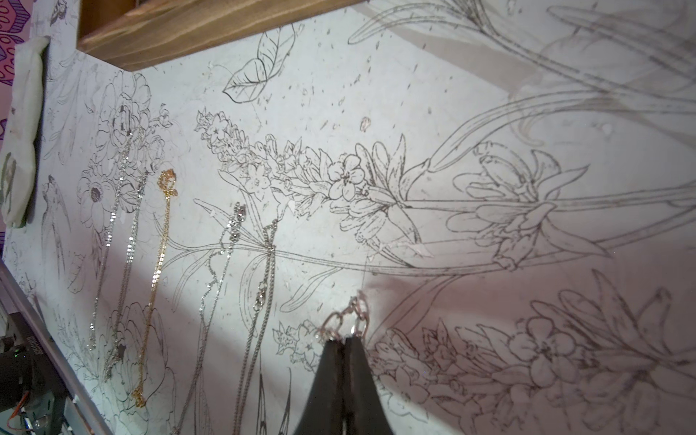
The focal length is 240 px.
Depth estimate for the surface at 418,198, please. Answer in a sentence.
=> I'd say 0.11 m.
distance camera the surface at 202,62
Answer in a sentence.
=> The depth is 0.18 m.
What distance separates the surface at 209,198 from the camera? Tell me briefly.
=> Roughly 0.17 m from the viewpoint.
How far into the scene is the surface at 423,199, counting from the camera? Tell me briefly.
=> Close to 0.11 m.
